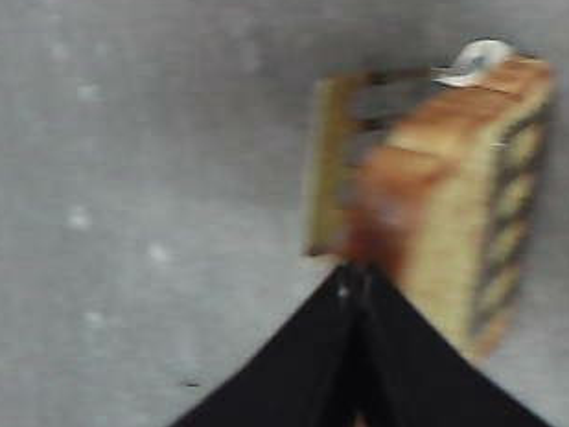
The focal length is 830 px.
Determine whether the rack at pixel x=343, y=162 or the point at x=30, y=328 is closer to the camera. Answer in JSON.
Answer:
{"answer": "rack at pixel x=343, y=162"}
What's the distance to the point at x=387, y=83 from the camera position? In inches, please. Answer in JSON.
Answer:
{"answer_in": 14.1}
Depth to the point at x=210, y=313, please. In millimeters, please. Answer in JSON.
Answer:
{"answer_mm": 476}
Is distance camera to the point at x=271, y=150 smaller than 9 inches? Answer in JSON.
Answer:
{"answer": false}
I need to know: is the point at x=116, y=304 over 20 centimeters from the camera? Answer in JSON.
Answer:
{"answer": true}
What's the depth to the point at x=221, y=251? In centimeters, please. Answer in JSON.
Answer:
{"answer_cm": 45.7}
